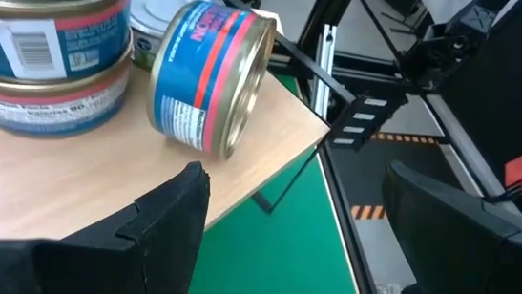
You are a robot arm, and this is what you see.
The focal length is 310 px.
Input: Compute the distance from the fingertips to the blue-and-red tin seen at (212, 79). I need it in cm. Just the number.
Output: 6.6
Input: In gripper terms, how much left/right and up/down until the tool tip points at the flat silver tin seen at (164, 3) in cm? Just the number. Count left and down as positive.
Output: (8.7, -6.3)
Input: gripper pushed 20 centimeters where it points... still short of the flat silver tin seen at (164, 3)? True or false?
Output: false
